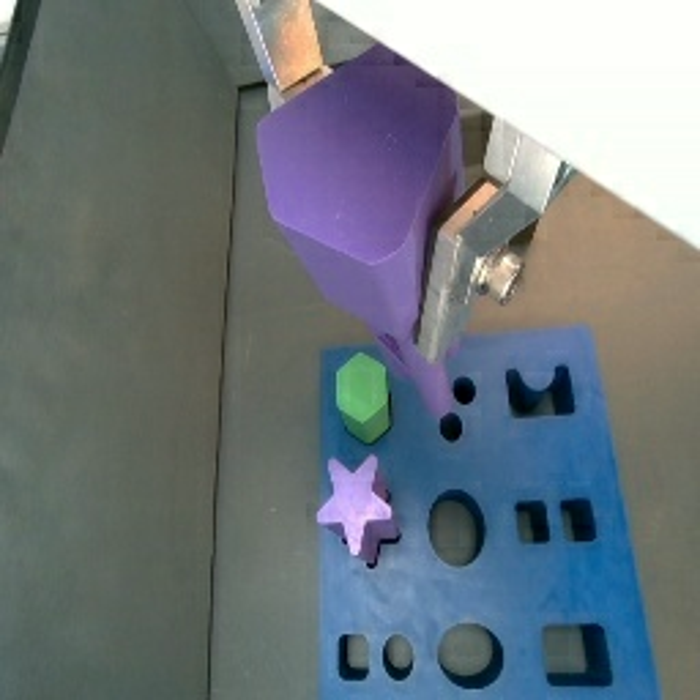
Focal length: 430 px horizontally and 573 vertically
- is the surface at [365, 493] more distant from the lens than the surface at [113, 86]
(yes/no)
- no
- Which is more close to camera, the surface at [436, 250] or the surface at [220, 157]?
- the surface at [436, 250]
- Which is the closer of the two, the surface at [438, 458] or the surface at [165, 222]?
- the surface at [438, 458]
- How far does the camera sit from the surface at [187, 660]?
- 357 millimeters
